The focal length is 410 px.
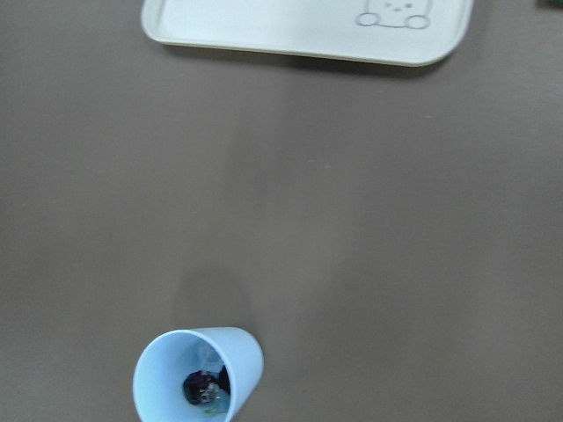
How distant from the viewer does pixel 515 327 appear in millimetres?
287

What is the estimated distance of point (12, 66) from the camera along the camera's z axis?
0.473 meters

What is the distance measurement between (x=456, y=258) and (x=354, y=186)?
0.094 metres

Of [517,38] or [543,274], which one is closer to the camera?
[543,274]

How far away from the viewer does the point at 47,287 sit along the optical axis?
41.5 centimetres

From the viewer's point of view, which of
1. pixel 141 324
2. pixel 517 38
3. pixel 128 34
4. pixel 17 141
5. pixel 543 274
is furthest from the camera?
pixel 17 141

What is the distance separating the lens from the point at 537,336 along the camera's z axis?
0.282 meters

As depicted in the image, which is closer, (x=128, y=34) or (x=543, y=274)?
(x=543, y=274)

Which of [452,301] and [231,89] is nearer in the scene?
[452,301]

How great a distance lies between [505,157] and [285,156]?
172 millimetres

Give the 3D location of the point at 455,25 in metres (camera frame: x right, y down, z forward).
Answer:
(0.137, -0.147, 0.323)

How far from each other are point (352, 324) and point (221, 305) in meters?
0.114

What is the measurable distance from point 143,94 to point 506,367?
1.294 ft

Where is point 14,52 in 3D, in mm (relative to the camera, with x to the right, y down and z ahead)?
(-314, -185, 475)

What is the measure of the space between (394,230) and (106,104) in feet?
1.040

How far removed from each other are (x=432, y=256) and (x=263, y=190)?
0.488 ft

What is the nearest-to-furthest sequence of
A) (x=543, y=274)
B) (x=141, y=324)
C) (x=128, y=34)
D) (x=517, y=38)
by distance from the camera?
(x=543, y=274), (x=517, y=38), (x=141, y=324), (x=128, y=34)

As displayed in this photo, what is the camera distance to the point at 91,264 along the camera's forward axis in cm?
40.2

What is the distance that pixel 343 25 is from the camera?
1.155 feet

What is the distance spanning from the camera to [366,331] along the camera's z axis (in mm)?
317

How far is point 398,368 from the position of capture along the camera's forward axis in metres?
0.307

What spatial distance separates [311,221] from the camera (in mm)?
341

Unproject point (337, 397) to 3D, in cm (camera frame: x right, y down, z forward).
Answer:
(4.3, 14.7, 31.7)
